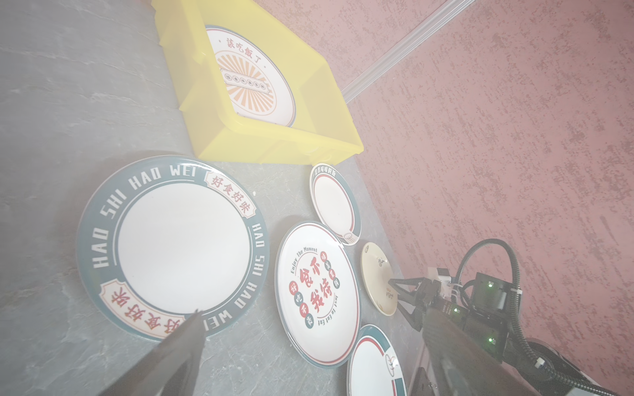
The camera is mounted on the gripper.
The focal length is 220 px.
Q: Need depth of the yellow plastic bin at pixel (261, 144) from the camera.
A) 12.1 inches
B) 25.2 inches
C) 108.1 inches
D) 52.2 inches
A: A
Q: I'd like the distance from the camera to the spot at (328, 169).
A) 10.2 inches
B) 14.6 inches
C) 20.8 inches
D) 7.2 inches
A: C
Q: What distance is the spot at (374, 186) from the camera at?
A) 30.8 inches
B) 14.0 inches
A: A
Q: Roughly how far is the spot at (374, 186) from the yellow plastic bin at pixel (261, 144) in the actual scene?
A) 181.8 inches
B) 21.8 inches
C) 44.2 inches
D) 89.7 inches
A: B
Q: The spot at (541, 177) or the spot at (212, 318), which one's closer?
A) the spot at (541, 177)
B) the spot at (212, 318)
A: B
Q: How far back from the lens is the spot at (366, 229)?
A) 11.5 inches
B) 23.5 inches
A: B
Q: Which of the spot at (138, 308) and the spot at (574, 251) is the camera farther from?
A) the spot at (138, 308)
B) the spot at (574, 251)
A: B
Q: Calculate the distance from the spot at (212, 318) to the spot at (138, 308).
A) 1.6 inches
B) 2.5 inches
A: B
